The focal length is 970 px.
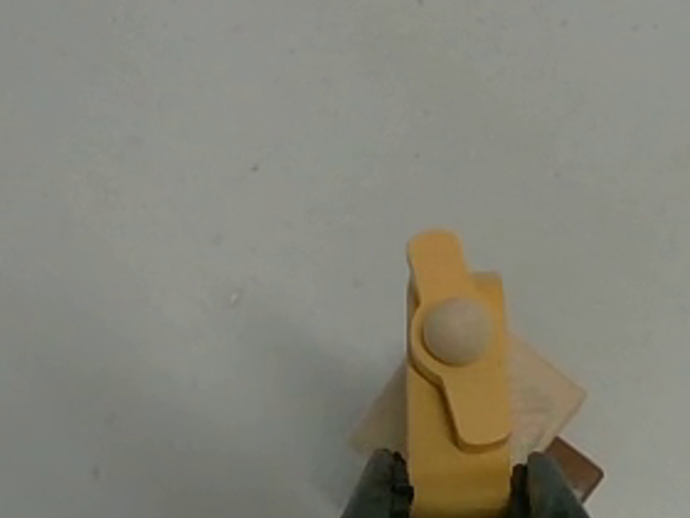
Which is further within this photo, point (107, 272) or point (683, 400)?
point (107, 272)

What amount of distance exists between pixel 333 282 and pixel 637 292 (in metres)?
0.09

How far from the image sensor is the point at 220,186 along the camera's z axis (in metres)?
0.32

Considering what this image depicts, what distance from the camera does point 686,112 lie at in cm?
31.4

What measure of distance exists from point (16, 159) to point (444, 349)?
23.2 cm

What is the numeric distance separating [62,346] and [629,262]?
17.5 centimetres

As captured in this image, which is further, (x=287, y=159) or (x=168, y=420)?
(x=287, y=159)

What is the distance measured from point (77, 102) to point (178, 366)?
0.326 ft

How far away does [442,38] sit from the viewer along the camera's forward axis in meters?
0.33

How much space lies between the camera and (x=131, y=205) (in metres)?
0.32

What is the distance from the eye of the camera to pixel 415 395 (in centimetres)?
13.9

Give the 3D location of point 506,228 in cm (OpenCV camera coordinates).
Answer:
(5.1, -1.0, 30.5)

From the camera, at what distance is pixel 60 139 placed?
332mm

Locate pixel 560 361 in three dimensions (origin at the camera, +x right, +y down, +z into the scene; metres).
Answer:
(0.065, 0.031, 0.286)

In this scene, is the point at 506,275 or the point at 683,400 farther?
the point at 506,275

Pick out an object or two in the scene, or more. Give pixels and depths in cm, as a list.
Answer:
- tan block (543,393): 23.8 cm

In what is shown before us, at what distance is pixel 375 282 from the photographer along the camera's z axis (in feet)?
0.99

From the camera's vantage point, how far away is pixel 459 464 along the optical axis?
0.442ft
